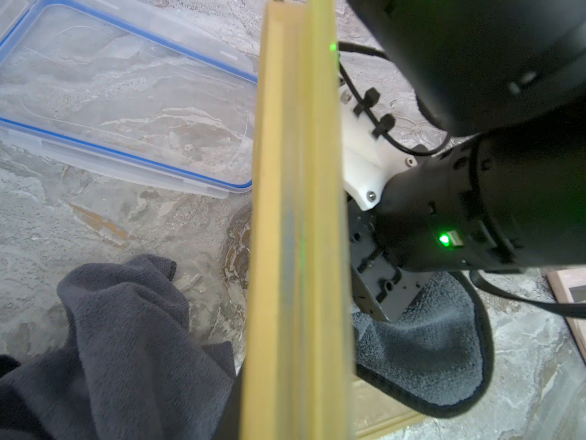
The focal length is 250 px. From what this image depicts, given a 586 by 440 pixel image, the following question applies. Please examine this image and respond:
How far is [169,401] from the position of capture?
0.122m

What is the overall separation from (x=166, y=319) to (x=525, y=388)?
1.276 feet

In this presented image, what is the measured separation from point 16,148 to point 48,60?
90 mm

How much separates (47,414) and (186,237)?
0.123 metres

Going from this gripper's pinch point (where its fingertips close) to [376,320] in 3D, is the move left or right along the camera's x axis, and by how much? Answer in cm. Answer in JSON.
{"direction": "right", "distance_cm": 5.0}

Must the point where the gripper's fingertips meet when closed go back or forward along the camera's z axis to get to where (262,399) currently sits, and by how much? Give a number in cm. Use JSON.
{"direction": "back", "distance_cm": 4.3}

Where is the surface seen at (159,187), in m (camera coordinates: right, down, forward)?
(-0.118, -0.026, 0.210)

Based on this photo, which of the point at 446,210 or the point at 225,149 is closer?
the point at 446,210

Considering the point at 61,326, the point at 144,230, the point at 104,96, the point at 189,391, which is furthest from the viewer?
the point at 104,96

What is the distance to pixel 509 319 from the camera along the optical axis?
322 mm

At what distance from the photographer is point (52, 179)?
18.0cm

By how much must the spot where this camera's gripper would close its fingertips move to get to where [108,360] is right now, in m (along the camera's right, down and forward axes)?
(-0.077, 0.007, 0.010)

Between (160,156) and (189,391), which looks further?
(160,156)

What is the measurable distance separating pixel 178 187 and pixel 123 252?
67mm

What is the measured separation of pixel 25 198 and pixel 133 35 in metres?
0.192

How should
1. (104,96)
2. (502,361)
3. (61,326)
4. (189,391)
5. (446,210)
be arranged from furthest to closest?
(502,361) > (104,96) > (61,326) > (189,391) > (446,210)

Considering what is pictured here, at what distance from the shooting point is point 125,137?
0.702 ft

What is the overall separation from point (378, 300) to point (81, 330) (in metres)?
0.145

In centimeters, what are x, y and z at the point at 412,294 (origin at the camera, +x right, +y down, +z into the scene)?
(6.4, 3.8, 13.5)

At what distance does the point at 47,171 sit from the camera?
7.14 inches

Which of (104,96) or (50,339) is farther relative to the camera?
(104,96)

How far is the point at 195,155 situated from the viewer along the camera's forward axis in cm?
23.4

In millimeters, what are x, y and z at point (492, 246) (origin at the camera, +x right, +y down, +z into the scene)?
(73, 9, 95)

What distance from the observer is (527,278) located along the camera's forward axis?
0.367m

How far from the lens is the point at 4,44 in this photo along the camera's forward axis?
0.202 metres

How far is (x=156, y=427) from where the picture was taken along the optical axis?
104 mm

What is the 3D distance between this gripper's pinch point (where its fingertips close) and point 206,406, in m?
0.070
